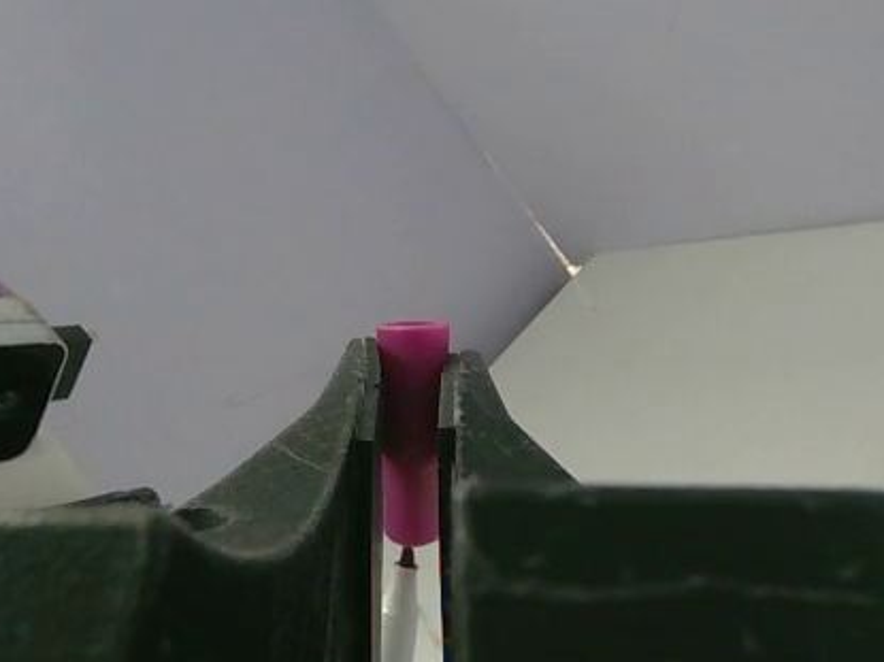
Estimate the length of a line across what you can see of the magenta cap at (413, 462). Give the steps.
Real size ≈ 4.0 cm
Edges: (413, 322), (413, 545)
Size in pixels = 545 - 322 = 223 px
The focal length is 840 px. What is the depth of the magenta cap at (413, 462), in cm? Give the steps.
Depth = focal length * real size / size in pixels = 840 * 4.0 / 223 = 15.1 cm
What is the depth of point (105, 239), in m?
0.741
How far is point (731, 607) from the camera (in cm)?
3.2
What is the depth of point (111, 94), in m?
0.751
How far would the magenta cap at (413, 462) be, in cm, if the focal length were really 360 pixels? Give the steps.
Depth = focal length * real size / size in pixels = 360 * 4.0 / 223 = 6.5 cm
